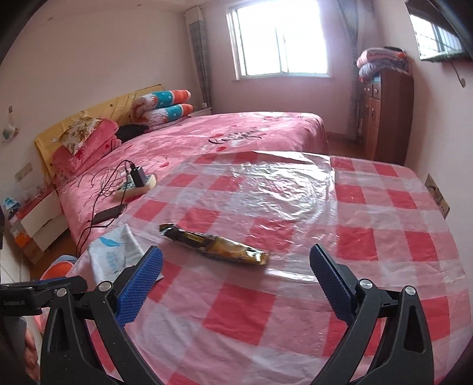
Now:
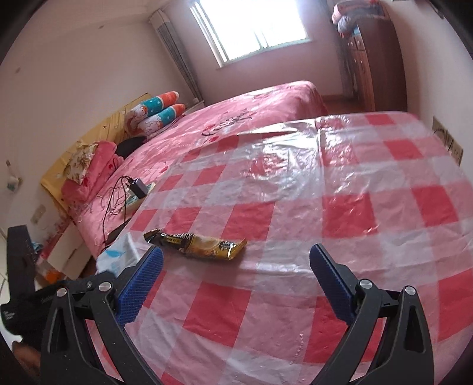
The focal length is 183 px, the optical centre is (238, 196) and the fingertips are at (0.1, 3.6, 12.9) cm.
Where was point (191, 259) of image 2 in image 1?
[212, 259]
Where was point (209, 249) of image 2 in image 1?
[236, 252]
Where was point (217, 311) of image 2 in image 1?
[242, 312]
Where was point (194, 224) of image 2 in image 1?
[212, 226]
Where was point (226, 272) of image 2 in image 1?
[251, 275]
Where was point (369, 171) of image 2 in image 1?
[373, 211]
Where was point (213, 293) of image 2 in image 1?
[237, 294]
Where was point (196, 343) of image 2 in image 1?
[217, 342]
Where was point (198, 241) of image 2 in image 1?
[224, 243]
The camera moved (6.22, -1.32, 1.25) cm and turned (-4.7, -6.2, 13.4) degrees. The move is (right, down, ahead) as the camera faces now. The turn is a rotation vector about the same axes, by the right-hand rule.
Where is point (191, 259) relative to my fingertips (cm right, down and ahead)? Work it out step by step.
Match in image 1: (212, 259)
Lens distortion: small
Corrected for the turn = (212, 259) rotated by (4.7, 6.2, -13.4) degrees = (245, 244)
Shift in x = 245 - 191 = 54 px
Pixels from centre = 245 - 238 = 7 px
Depth = (focal length * move right - pixels from centre * move ahead) / shift = (183 * 6.22 - 7 * 1.25) / 54 = (1138.26 - 8.75) / 54 = 1129.51 / 54 = 20.9 cm
Right of the camera: about -5.6 cm
Down from the camera: about 7.7 cm
Offset = (right, down, depth) - fingertips = (-5.6, 7.7, 20.9) - (0.1, 3.6, 12.9) = (-5.7, 4.1, 8.0) cm
Is that point where the fingertips would close? no
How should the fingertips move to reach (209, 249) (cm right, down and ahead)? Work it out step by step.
Match in image 1: (236, 252)
Lens distortion: small
Corrected for the turn = (236, 252) rotated by (4.7, 6.2, -13.4) degrees = (267, 233)
Shift in x = 267 - 209 = 58 px
Pixels from centre = 267 - 238 = 29 px
Depth = (focal length * move right - pixels from centre * move ahead) / shift = (183 * 6.22 - 29 * 1.25) / 58 = (1138.26 - 36.25) / 58 = 1102.01 / 58 = 19.0 cm
Right of the camera: about -3.1 cm
Down from the camera: about 5.7 cm
Offset = (right, down, depth) - fingertips = (-3.1, 5.7, 19.0) - (0.1, 3.6, 12.9) = (-3.2, 2.1, 6.1) cm
Is that point where the fingertips would close? no
